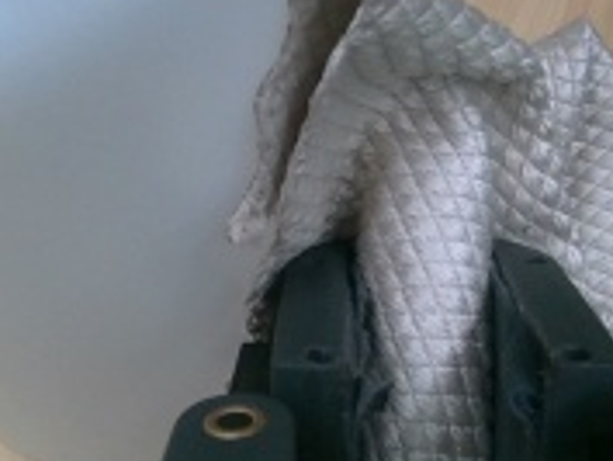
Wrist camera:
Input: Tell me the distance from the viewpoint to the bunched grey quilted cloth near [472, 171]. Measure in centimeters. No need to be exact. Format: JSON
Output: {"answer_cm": 9}
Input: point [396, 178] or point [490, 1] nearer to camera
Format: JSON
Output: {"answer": "point [396, 178]"}
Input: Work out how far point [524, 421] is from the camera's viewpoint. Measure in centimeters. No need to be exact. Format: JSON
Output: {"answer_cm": 8}
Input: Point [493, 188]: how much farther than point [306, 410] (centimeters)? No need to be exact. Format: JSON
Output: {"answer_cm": 2}
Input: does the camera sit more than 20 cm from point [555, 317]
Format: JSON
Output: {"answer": false}
